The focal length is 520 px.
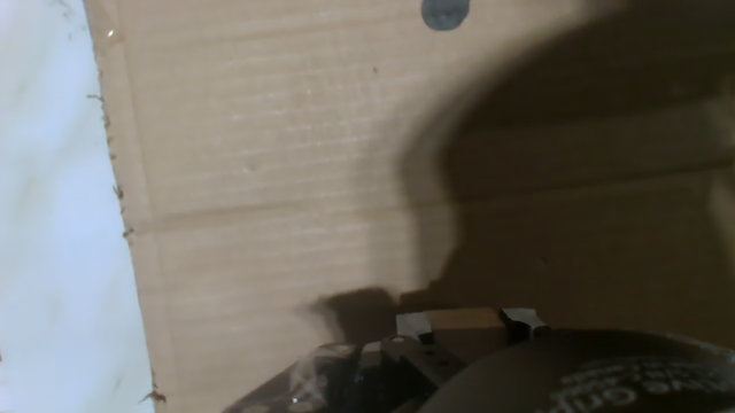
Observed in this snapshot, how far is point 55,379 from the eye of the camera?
24.9 cm

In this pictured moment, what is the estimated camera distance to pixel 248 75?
0.766 ft

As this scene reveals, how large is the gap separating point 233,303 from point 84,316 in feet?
0.235

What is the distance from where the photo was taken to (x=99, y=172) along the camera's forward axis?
240 millimetres

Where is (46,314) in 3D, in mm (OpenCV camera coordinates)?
(-155, 50, 246)

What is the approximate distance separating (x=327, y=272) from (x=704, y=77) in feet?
0.630

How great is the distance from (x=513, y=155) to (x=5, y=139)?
0.765 ft

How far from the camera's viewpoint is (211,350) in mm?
244

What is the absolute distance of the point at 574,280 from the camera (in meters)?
0.242

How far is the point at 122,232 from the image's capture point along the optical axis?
0.796 feet

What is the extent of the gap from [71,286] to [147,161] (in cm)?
7.0

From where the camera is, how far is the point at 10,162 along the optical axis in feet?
0.786

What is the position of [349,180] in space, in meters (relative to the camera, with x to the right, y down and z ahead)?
(-0.012, -0.013, 0.238)

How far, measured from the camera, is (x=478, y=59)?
0.765 ft

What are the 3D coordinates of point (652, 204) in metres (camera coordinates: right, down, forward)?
(0.127, -0.002, 0.239)

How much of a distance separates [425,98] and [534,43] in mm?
54

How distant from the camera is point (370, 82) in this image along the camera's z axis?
0.234m

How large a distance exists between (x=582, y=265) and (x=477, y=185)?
6.2 centimetres
